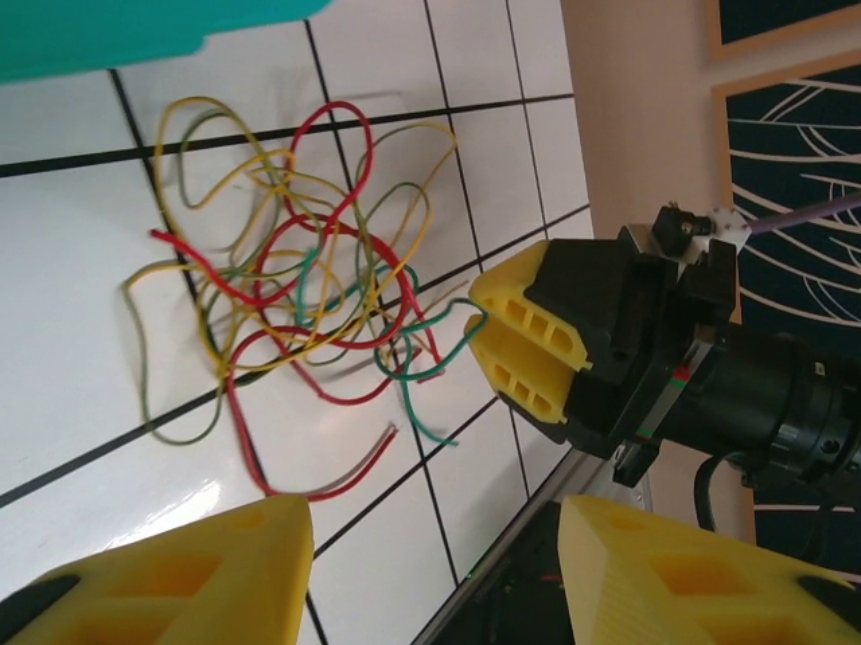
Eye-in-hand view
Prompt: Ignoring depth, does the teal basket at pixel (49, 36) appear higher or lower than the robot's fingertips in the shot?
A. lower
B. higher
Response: B.

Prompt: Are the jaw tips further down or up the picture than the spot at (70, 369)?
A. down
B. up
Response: A.

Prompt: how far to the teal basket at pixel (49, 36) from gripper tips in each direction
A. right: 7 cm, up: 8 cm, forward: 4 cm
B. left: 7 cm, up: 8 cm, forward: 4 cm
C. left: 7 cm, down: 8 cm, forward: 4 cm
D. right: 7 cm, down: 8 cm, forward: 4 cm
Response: B.

